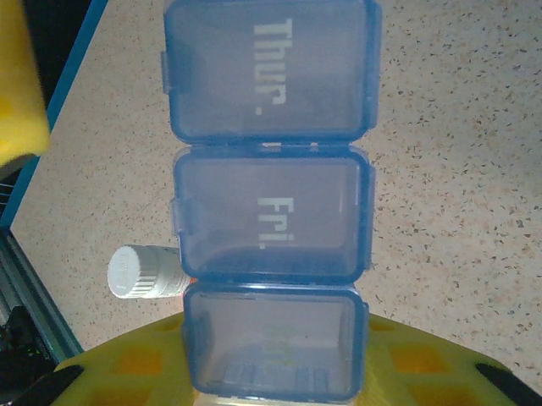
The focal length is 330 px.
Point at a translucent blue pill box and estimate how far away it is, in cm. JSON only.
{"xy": [283, 71], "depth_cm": 5.9}
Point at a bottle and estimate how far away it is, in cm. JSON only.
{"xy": [141, 271], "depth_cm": 24.8}
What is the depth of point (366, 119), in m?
0.06
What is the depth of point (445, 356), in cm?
6.6
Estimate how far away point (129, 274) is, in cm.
25.1
